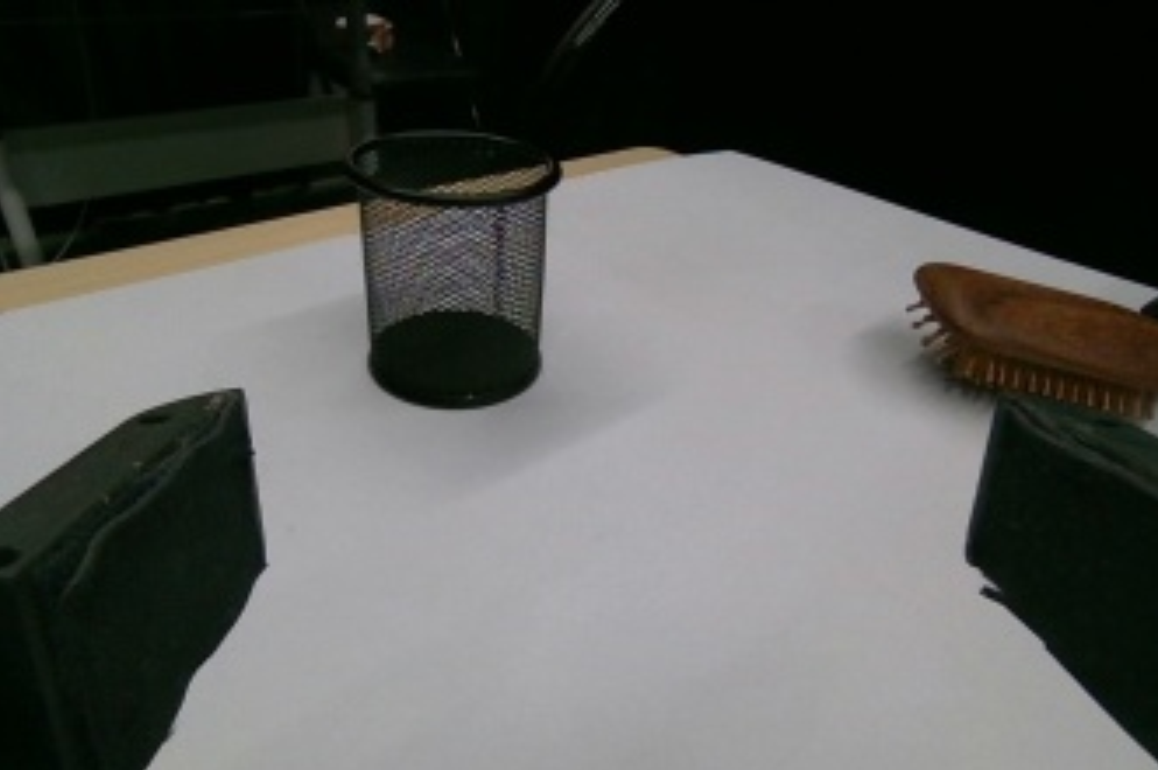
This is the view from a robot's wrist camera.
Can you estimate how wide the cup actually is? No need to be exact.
3 in
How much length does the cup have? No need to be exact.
5 in
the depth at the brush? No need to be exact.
14 in
